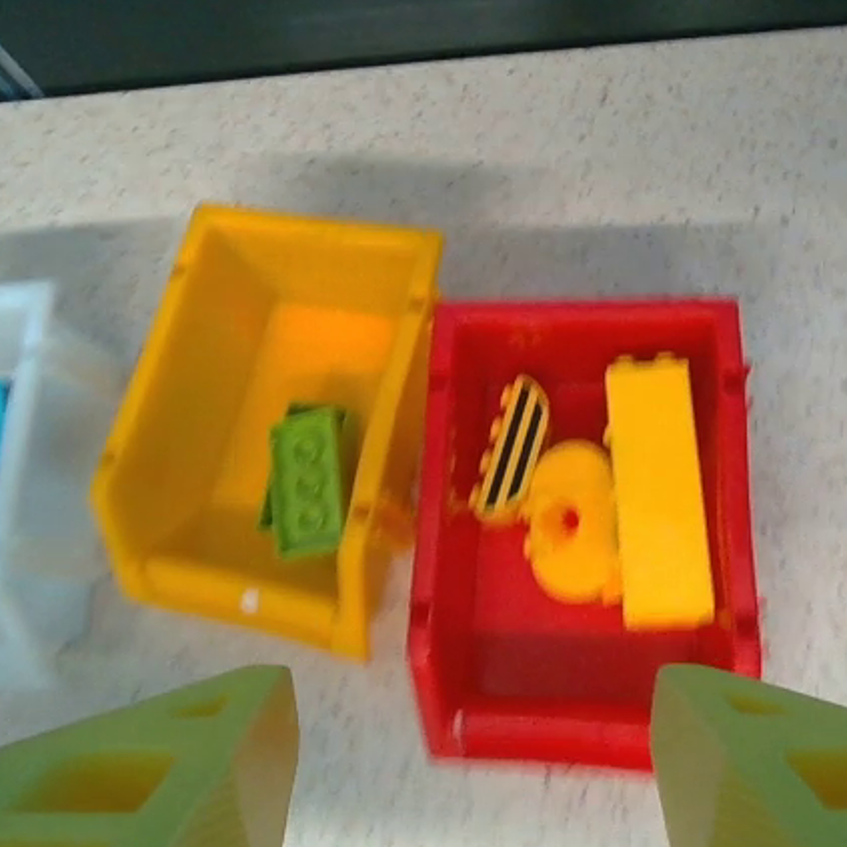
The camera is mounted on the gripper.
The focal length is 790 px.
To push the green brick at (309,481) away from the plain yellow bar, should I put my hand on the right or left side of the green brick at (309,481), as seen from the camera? right
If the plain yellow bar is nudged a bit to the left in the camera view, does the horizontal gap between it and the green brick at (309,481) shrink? yes
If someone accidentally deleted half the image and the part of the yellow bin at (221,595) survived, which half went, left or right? right
